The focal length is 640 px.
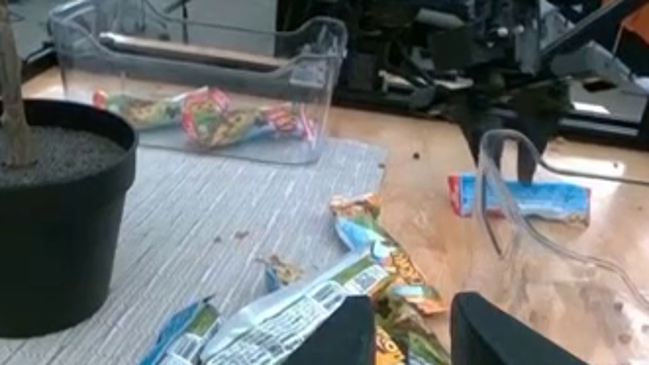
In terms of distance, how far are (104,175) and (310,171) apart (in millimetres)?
278

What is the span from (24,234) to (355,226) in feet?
0.686

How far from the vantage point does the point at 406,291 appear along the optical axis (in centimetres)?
36.4

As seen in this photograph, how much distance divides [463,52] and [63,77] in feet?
1.173

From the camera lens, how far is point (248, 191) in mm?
525

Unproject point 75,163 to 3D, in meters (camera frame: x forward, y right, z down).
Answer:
(0.340, -0.131, -0.010)

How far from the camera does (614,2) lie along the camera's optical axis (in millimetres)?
693

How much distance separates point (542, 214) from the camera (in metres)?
0.532

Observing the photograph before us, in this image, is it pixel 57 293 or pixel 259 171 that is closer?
pixel 57 293

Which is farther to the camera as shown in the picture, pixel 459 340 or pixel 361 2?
pixel 361 2

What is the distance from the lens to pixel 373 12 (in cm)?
68.9

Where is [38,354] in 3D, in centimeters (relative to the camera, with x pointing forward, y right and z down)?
(33.2, -14.9, 8.9)

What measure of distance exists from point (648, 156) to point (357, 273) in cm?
52.3

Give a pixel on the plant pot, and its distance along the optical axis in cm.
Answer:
(10,216), 29.3 cm

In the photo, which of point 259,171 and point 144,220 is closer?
point 144,220

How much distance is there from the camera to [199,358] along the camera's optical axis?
12.01 inches

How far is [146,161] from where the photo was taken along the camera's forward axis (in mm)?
551

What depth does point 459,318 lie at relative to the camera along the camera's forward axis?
9.4 cm
